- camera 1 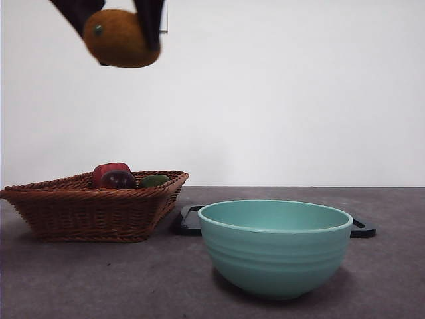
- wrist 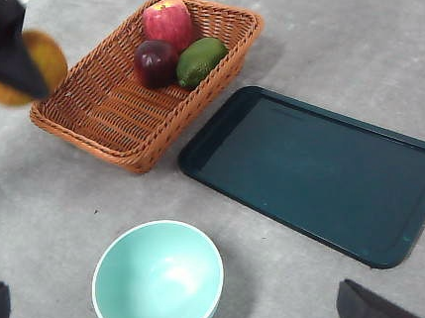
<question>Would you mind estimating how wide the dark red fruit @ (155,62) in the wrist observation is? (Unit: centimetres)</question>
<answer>5.5cm</answer>
